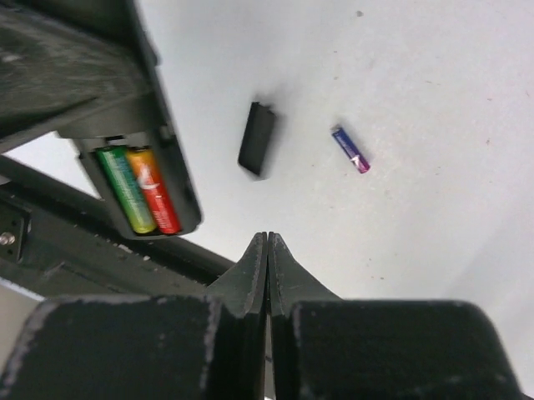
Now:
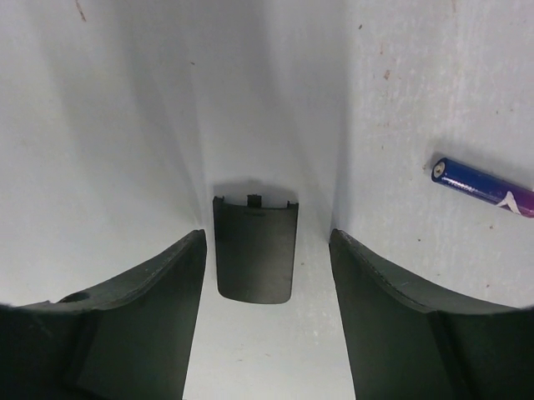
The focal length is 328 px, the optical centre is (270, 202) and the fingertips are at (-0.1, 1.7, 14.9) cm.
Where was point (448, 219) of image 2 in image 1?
[330, 160]
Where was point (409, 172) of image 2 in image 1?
[324, 126]
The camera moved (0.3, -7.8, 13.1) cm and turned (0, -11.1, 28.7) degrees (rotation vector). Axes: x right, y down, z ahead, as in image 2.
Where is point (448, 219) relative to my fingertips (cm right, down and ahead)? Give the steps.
Match in image 1: (330, 160)
Lens distortion: small
Corrected for the turn = (330, 160) rotated by (0, 11.1, -28.7) degrees = (366, 117)
Parallax in y = 117 − 219 = -102 px
Pixels from centre = 117 − 202 = -85 px
Depth = (focal length × move down − pixels from centre × move ahead) ÷ parallax = (328 × (-7.8) − (-85) × 13.1) ÷ (-102) = (-2558.4 − (-1113.5)) ÷ (-102) = -1444.9 ÷ (-102) = 14.2 cm
Right of the camera = (x − centre x) × depth ÷ focal length = (448 − 270) × 14.2 ÷ 328 = 7.7 cm
Down from the camera = (y − centre y) × depth ÷ focal length = (219 − 202) × 14.2 ÷ 328 = 0.7 cm
Offset = (right, down, depth) − fingertips = (7.7, 0.7, 14.2) − (-0.1, 1.7, 14.9) = (7.8, -1.0, -0.7) cm
Would closing now pinch that exact spot? no
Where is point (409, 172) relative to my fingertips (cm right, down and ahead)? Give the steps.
Match in image 1: (324, 126)
Lens distortion: small
Corrected for the turn = (324, 126) rotated by (0, 11.1, -28.7) degrees = (343, 90)
Parallax in y = 90 − 172 = -82 px
Pixels from centre = 90 − 202 = -112 px
Depth = (focal length × move down − pixels from centre × move ahead) ÷ parallax = (328 × (-7.8) − (-112) × 13.1) ÷ (-82) = (-2558.4 − (-1467.2)) ÷ (-82) = -1091.2 ÷ (-82) = 13.3 cm
Right of the camera = (x − centre x) × depth ÷ focal length = (409 − 270) × 13.3 ÷ 328 = 5.6 cm
Down from the camera = (y − centre y) × depth ÷ focal length = (172 − 202) × 13.3 ÷ 328 = -1.2 cm
Offset = (right, down, depth) − fingertips = (5.6, -1.2, 13.3) − (-0.1, 1.7, 14.9) = (5.7, -2.9, -1.6) cm
Would closing now pinch that exact spot? no
